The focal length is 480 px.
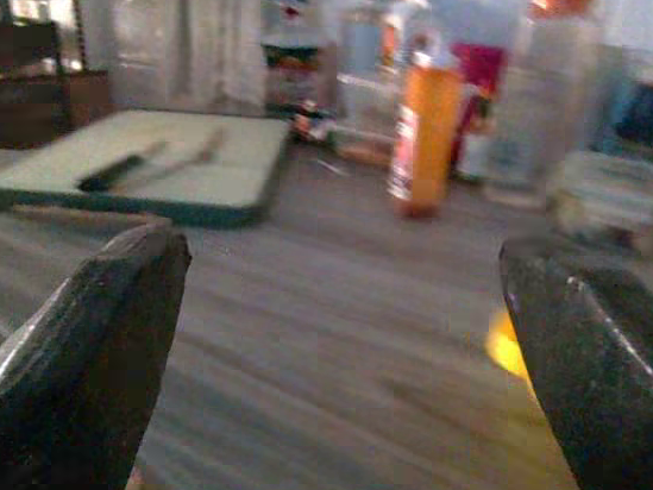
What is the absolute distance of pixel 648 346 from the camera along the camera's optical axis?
0.205 feet

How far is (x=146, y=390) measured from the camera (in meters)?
0.079

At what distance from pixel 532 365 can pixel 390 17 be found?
2.283 ft

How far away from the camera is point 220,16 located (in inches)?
35.69

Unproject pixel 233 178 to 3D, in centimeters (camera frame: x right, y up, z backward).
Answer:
(-9.9, 7.1, -50.5)

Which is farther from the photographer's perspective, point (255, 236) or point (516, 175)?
point (516, 175)

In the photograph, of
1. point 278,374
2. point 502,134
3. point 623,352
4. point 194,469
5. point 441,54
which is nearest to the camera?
point 623,352

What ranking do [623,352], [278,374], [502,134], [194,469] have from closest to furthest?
[623,352]
[194,469]
[278,374]
[502,134]

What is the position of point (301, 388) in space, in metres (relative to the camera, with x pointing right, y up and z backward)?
(-0.015, -0.081, -0.276)

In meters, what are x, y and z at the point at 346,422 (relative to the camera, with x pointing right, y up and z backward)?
(0.010, -0.093, -0.256)

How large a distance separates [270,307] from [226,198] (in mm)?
156

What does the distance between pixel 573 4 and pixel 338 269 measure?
0.349 meters

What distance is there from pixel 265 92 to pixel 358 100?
246 millimetres

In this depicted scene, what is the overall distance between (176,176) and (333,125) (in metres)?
0.240

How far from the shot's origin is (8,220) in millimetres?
435

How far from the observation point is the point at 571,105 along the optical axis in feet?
1.688

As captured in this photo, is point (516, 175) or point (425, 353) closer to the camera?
point (425, 353)

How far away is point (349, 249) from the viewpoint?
1.410 ft

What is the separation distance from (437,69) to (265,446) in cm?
34.8

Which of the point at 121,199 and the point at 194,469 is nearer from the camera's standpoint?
the point at 194,469

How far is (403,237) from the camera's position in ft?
1.496

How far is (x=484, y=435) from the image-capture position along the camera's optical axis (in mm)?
254

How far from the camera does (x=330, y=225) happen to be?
1.542ft
